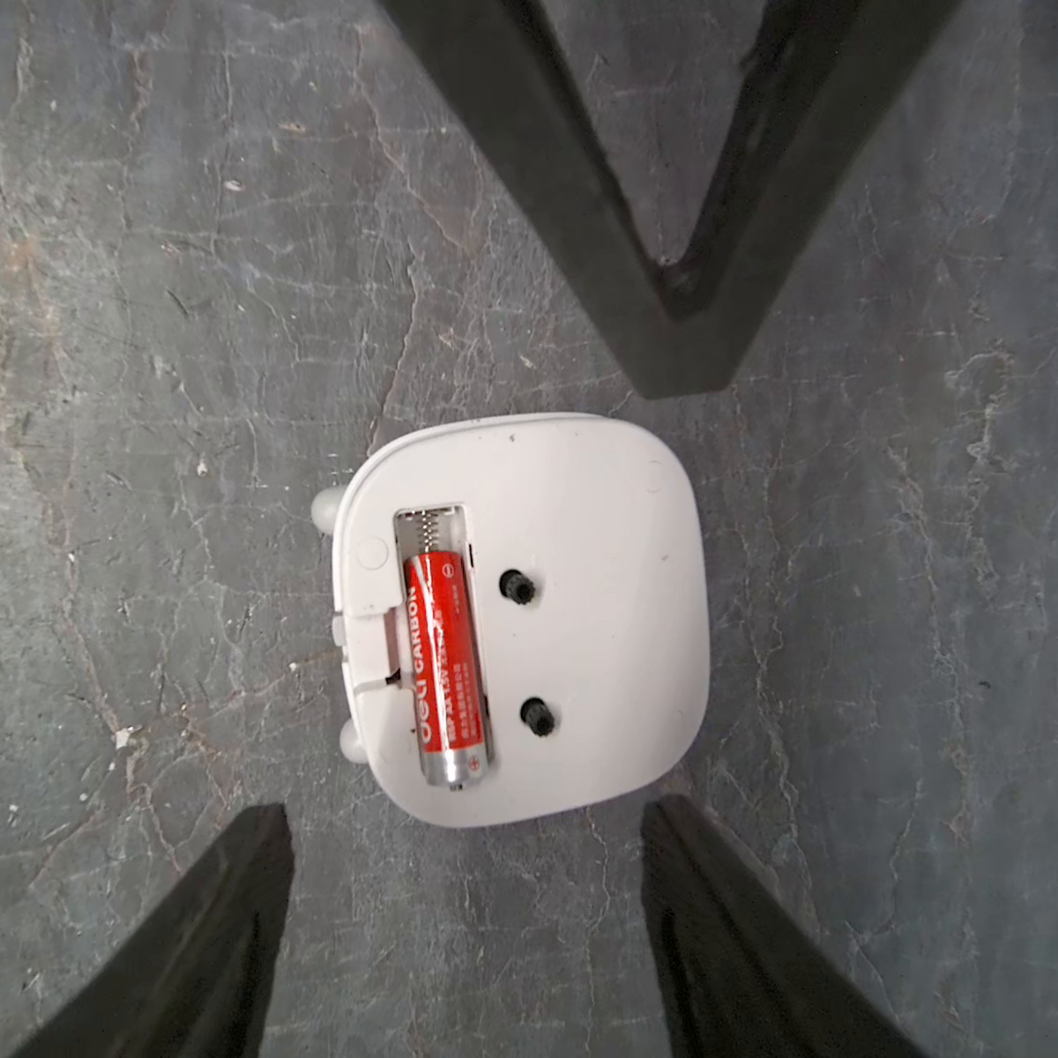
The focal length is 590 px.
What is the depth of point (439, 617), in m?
0.137
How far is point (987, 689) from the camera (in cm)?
21.4
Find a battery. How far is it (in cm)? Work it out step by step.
Position in the image: (450, 721)
Edge pixels: (409, 653), (475, 645)
Size in pixels = √((475 − 409)² + (653 − 645)²) = 66 px
Actual size ≈ 1.5 cm
Distance from the camera = focal length × actual size ÷ size in pixels = 590 × 1.5 ÷ 66 = 13.4 cm
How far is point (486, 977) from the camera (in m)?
0.185
